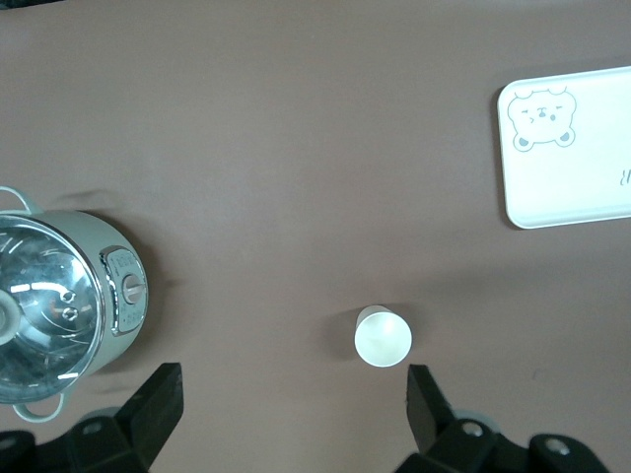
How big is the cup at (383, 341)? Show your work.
Actual span ≈ 8.0 cm
Edges: (383, 306), (383, 367)
Apparent span = 367 - 306 = 61 px
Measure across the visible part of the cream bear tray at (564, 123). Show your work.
Actual span ≈ 22.0 cm
Edges: (562, 76), (576, 222)
Apparent span = √((576 - 562)² + (222 - 76)²) = 147 px
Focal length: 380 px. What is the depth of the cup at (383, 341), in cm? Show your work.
Depth = focal length × actual span / apparent span = 380 × 8.0 / 61 = 49.8 cm
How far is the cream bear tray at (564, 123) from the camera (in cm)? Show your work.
Depth = focal length × actual span / apparent span = 380 × 22.0 / 147 = 56.9 cm
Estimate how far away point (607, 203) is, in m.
0.578
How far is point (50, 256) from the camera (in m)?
0.523
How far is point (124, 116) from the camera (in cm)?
58.6
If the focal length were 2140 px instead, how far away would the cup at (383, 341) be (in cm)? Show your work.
Depth = focal length × actual span / apparent span = 2140 × 8.0 / 61 = 280.7 cm
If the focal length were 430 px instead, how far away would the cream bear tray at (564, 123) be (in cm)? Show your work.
Depth = focal length × actual span / apparent span = 430 × 22.0 / 147 = 64.4 cm
